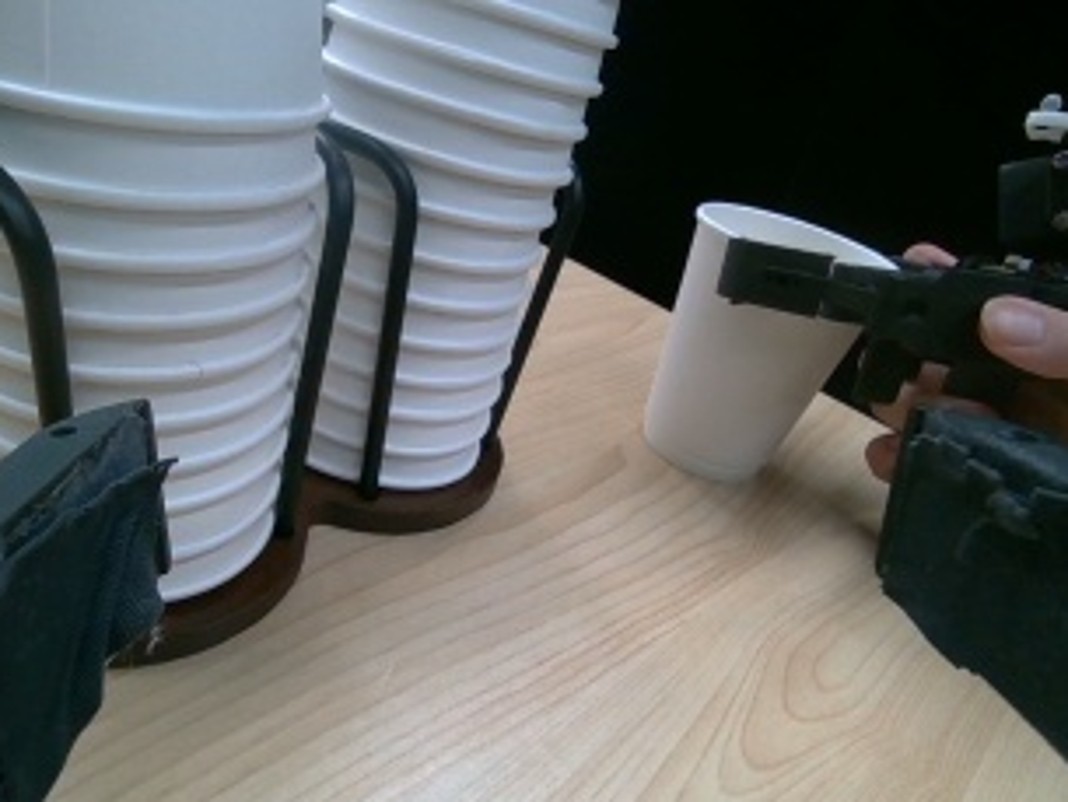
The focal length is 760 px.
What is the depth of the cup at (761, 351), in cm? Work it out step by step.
Actual size ≈ 6.9 cm
Edge pixels: (668, 324), (830, 371)
Size in the image = √((830 - 668)² + (371 - 324)²) = 169 px
Depth = focal length × actual size / size in the image = 760 × 6.9 / 169 = 31.0 cm
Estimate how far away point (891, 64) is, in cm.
90.7
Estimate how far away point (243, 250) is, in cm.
16.1
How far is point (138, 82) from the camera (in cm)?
13.5
